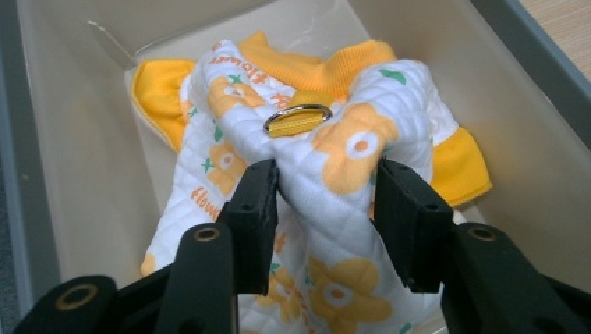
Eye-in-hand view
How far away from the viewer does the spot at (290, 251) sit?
Measured from the camera, the spot at (290, 251) is 12.0 centimeters away.
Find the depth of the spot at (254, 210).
The depth of the spot at (254, 210) is 6.8 centimeters.
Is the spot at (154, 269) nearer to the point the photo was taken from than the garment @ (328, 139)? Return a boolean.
False
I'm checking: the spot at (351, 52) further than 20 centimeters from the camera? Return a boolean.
False
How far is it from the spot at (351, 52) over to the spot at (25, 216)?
Measured point to point, the spot at (351, 52) and the spot at (25, 216) are 14.4 centimeters apart.
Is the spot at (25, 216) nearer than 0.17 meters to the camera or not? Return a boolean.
True
